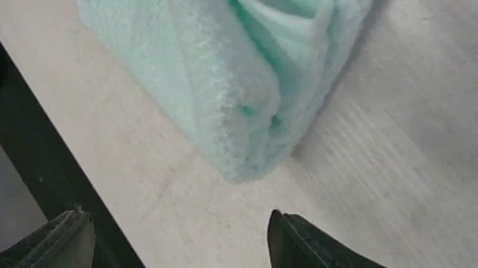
### need to line the fingers up with the blue towel located at column 232, row 14, which way, left or right? Answer in JSON.
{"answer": "right"}

### Project the fingertip-to-blue towel located at column 232, row 14 vector onto the approach axis: how long is it? (in millimeters) Answer in JSON.
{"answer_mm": 62}

